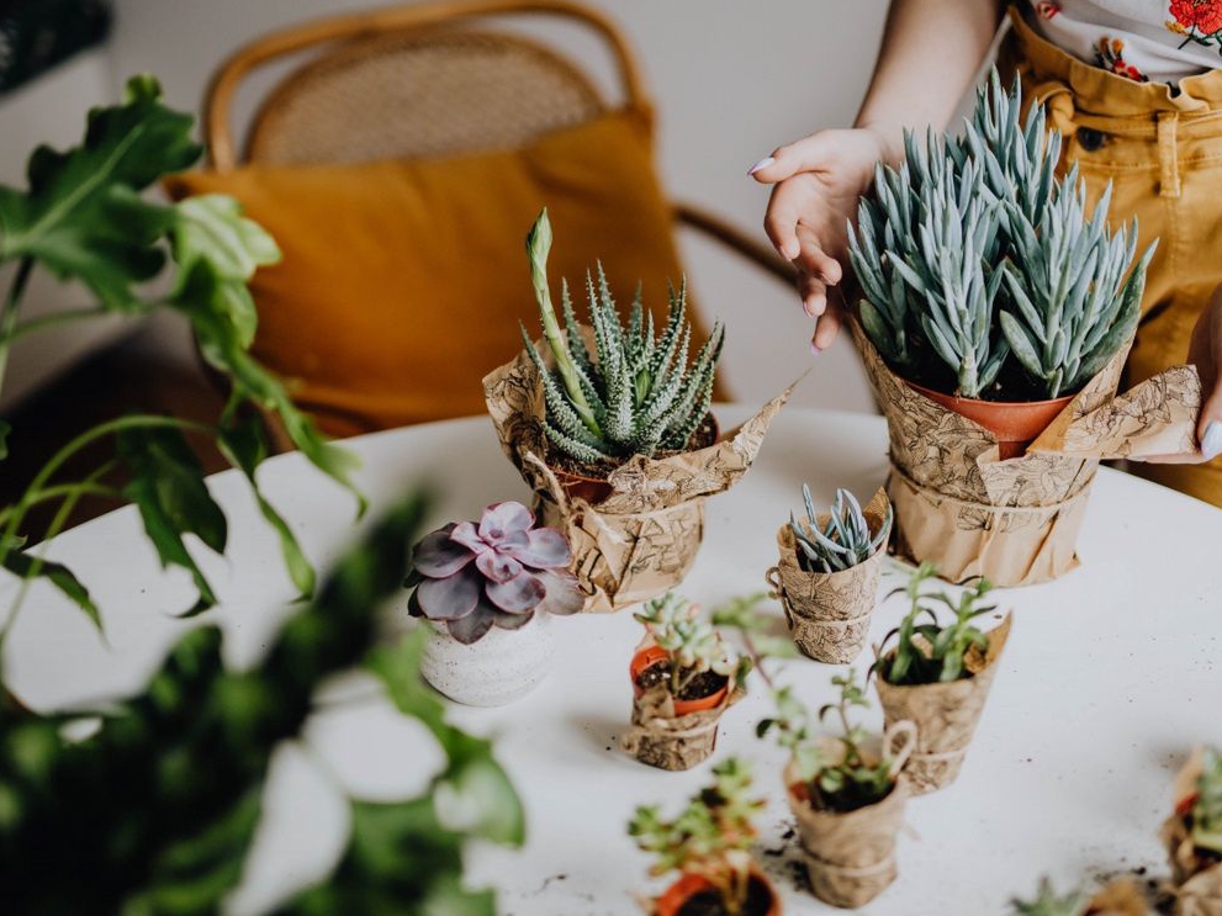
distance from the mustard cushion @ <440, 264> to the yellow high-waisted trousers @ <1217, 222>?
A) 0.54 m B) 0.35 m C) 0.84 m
C
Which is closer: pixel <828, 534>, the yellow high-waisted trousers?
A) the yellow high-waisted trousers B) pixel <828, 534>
B
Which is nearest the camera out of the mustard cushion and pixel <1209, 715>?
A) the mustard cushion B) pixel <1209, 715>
B
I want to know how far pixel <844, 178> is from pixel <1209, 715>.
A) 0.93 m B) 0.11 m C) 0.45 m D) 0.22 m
C
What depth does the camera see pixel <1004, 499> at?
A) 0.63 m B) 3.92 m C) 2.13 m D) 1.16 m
D
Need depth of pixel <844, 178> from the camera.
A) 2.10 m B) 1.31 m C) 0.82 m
B
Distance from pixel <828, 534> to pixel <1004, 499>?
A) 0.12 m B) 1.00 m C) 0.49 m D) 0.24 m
A
